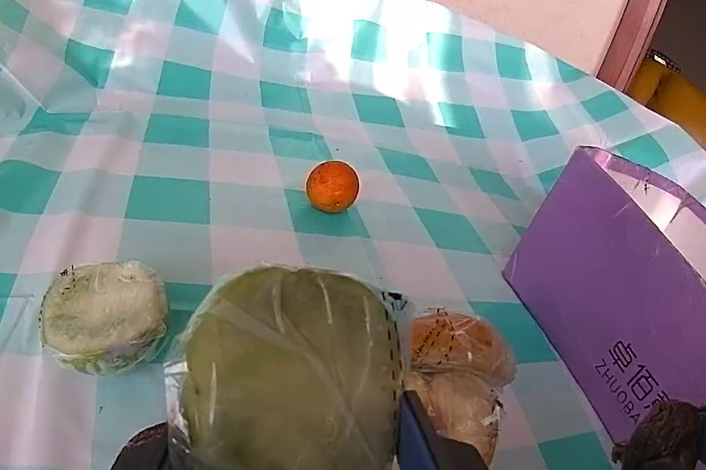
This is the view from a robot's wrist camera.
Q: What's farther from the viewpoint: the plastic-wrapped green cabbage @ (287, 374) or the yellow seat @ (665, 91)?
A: The yellow seat.
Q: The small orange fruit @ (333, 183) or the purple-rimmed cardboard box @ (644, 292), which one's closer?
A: The purple-rimmed cardboard box.
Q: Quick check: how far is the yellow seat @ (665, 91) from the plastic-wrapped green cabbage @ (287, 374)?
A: 166.1cm.
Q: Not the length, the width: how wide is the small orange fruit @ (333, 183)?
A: 3.8cm.
